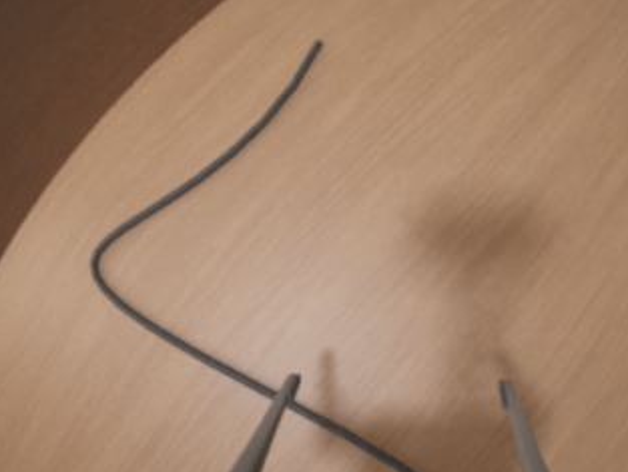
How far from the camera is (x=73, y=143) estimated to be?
4.225 feet

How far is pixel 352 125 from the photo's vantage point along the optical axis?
25.0 cm

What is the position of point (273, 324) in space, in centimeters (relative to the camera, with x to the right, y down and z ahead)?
(-2.4, 4.9, 23.7)

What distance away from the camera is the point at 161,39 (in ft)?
4.29

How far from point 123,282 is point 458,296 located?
206mm

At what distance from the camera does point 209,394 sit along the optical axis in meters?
0.24

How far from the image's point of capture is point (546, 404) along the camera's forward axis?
203 millimetres

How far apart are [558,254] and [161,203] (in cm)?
24.2

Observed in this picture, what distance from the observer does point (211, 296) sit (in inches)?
9.65

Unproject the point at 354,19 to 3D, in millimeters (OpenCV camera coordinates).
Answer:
(20, -148, 266)

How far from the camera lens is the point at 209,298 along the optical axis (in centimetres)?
24.5

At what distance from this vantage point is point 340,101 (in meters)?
0.26

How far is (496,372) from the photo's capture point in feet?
0.69

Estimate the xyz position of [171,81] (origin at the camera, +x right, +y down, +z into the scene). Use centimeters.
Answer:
(-10.5, -10.4, 27.8)
